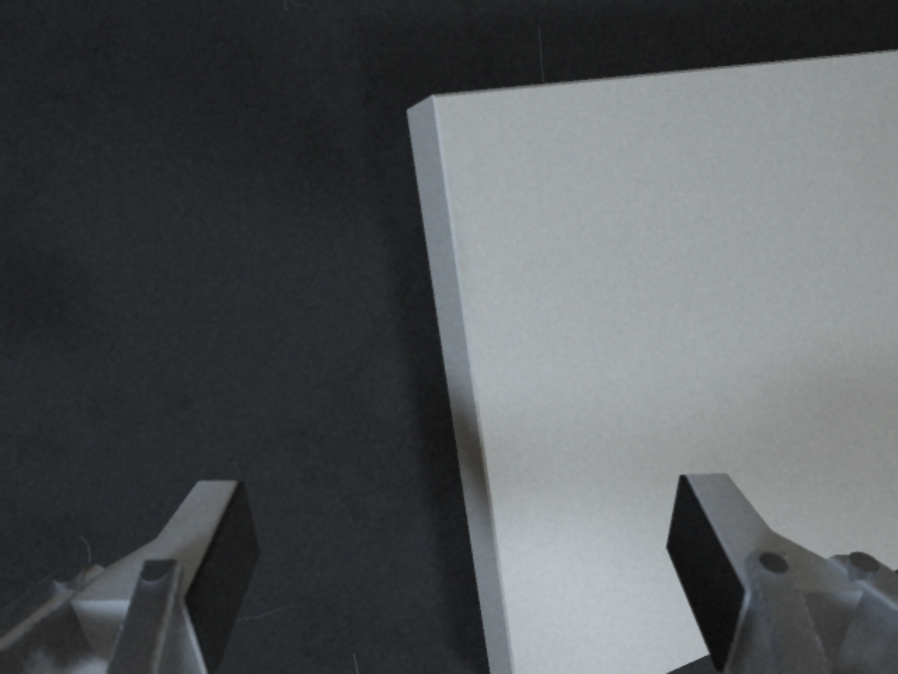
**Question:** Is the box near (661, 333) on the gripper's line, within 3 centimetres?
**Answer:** no

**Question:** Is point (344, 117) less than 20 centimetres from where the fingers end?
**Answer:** yes

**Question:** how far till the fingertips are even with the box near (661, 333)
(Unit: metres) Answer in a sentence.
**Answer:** Ignoring sideways offset, the box near (661, 333) is ahead of the fingertips along the gripper's pointing direction by 0.07 metres.

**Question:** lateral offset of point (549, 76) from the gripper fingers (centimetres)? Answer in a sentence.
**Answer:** The lateral shift required before the jaws line up with point (549, 76) is 3 centimetres right.

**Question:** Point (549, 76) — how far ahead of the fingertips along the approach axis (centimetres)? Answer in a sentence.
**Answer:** The forward offset of point (549, 76) from the gripper's fingertips along the gripper's axis is 11 centimetres.

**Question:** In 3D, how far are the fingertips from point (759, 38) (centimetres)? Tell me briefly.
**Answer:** Point (759, 38) sits 20 centimetres from the gripper's fingertips.

